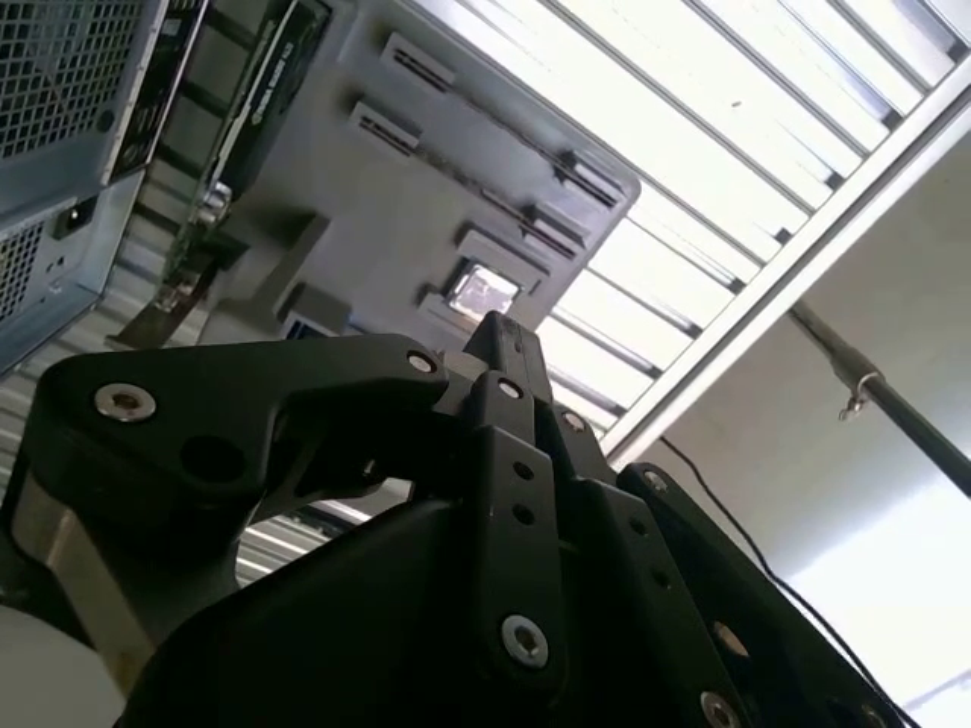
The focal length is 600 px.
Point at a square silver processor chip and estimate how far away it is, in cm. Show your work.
Position in the image: (480, 291)
Endpoints: (458, 281), (507, 309)
Apparent span = sqrt((507 - 458)^2 + (309 - 281)^2) = 56 px
Actual span ≈ 3.4 cm
Depth = focal length * actual span / apparent span = 600 * 3.4 / 56 = 36.4 cm
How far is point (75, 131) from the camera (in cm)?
23.9
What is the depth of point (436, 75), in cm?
29.6
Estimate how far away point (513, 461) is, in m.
0.092
